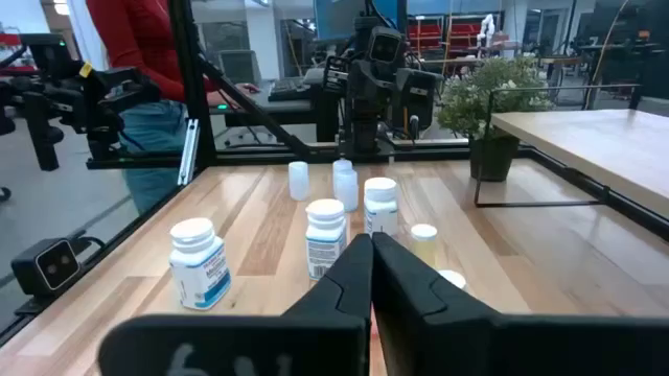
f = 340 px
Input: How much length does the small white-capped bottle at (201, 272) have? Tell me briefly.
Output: That's around 9.2 cm.
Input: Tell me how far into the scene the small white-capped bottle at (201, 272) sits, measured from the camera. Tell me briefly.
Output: Looks like 33.3 cm.
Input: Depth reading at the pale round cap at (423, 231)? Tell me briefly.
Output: Roughly 35.8 cm.
